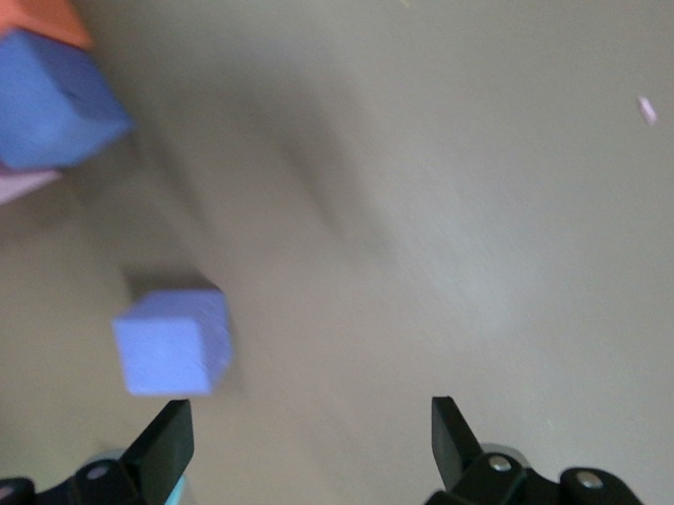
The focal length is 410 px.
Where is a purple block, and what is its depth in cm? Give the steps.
Pixel: (174, 346)
Edges: (118, 346), (228, 340)
Span in the image = sqrt((228 - 118)^2 + (346 - 340)^2) = 110 px
Real span ≈ 8.1 cm
Distance = focal length * real span / span in the image = 410 * 8.1 / 110 = 30.2 cm
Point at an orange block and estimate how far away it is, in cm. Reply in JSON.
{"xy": [50, 18], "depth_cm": 26.3}
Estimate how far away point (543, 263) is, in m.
0.31
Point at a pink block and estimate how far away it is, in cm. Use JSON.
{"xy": [15, 184], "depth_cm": 29.0}
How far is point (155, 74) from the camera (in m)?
0.29
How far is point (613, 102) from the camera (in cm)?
28.3
